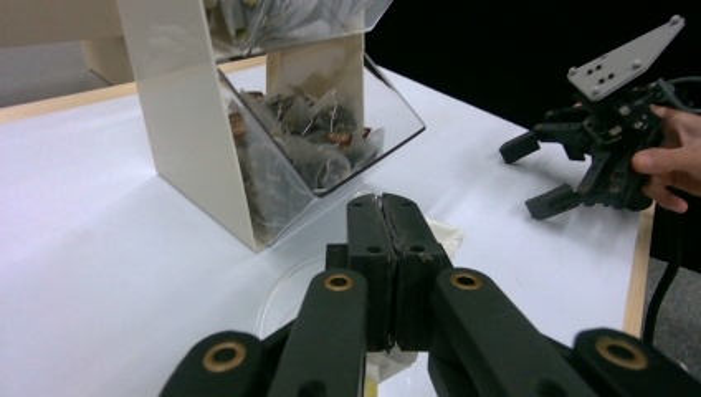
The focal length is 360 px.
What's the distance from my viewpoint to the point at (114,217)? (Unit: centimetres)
From the viewpoint of this photo, the point at (114,217) is 26.1 centimetres away.

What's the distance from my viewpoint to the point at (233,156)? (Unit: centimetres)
From the viewpoint of this photo, the point at (233,156) is 21.6 centimetres away.

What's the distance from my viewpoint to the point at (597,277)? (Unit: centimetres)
From the viewpoint of this photo, the point at (597,277) is 29.1 centimetres away.

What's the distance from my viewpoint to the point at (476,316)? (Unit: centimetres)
From the viewpoint of this photo, the point at (476,316) is 6.1 centimetres away.

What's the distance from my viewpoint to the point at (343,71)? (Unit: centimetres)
From the viewpoint of this photo, the point at (343,71) is 29.5 centimetres away.

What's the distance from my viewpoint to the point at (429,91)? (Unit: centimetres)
From the viewpoint of this photo, the point at (429,91) is 54.5 centimetres away.

